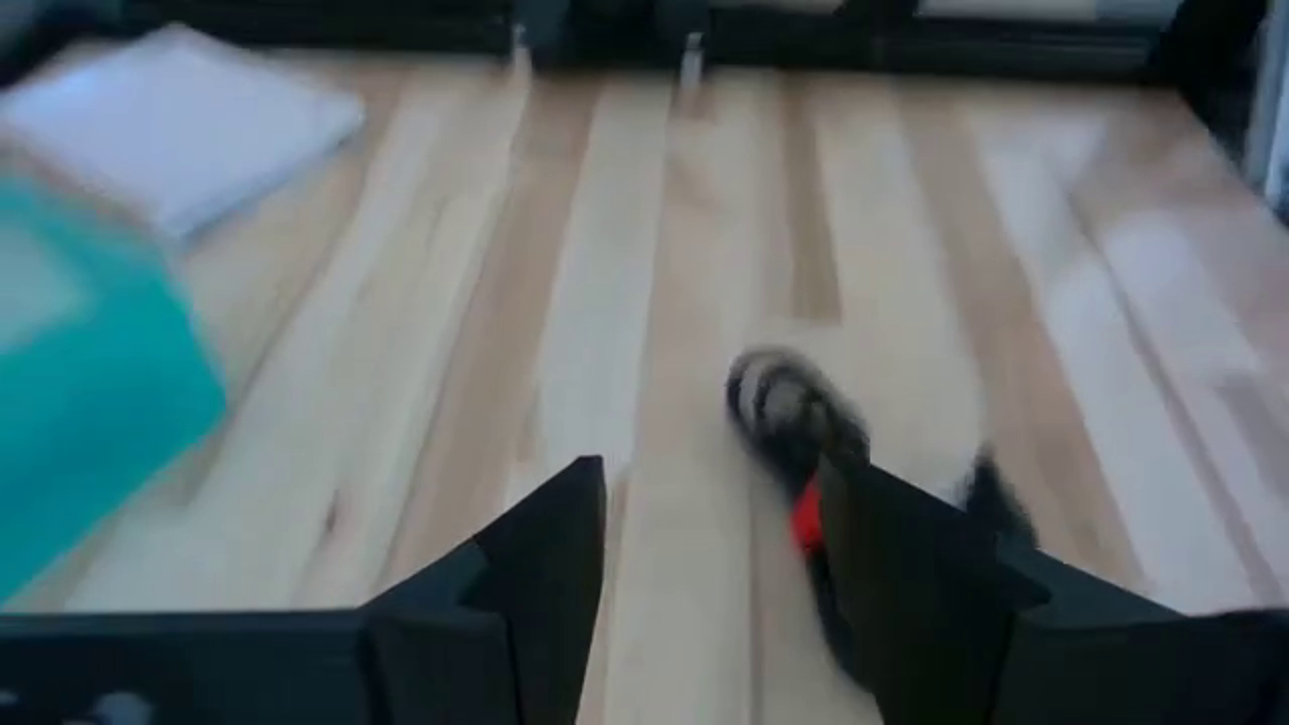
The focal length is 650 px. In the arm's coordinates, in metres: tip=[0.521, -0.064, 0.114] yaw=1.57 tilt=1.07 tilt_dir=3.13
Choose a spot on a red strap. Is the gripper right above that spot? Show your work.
Red strap: at (802, 522)
Spot straight below the gripper: (677, 685)
Offset right in the picture ≈ 0.042 m
Offset up in the picture ≈ 0.047 m
Picture right, in the arm's axes = (cos(yaw), sin(yaw)) = (cos(1.57), sin(1.57)) = (0.001, 1.000)
Picture up, in the arm's axes = (-sin(yaw), cos(yaw)) = (-1.000, 0.001)
Move = offset right · picture right + offset up · picture up = 0.042 · (0.001, 1.000) + 0.047 · (-1.000, 0.001) = (-0.047, 0.042) m
Goal = tip + move = (0.521, -0.064) + (-0.047, 0.042) = (0.474, -0.022) m
Distance to move = √((-0.047)² + 0.042²) = 0.063 m
Lined up (within 0.02 m)? 0.063 ≥ 0.02, so no
